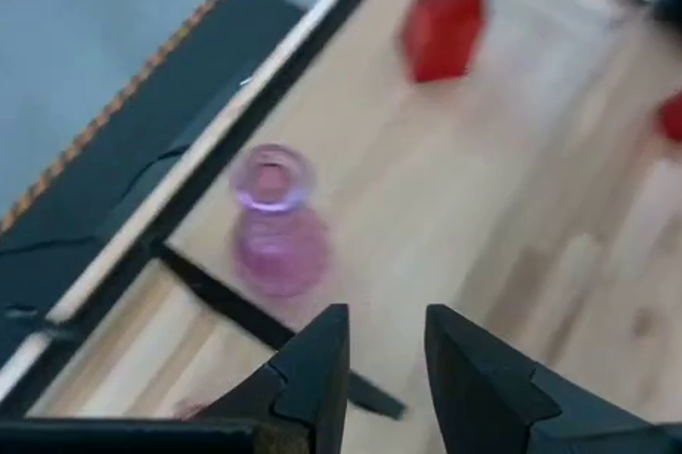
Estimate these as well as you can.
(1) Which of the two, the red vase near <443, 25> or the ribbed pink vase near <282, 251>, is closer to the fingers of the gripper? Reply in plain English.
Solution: Go with the ribbed pink vase.
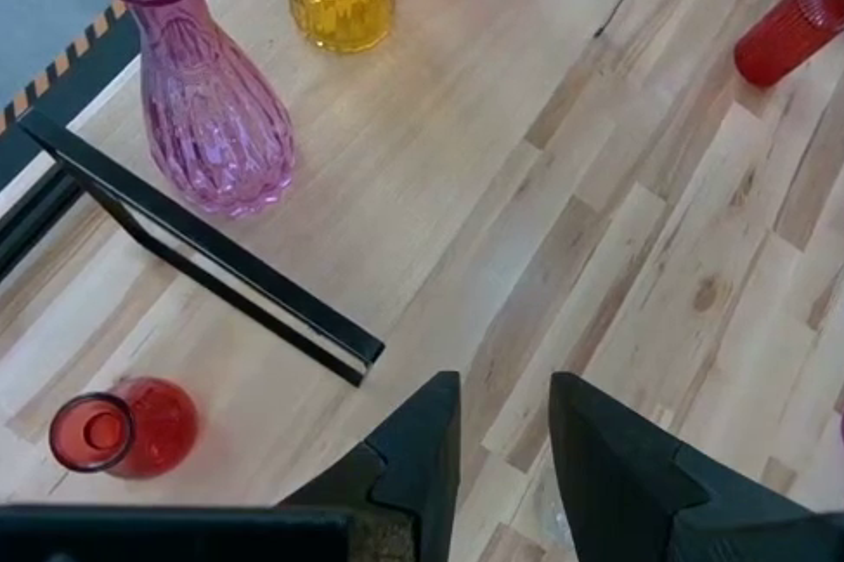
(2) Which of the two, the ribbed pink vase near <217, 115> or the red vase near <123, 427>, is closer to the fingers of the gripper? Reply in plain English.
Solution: Go with the ribbed pink vase.
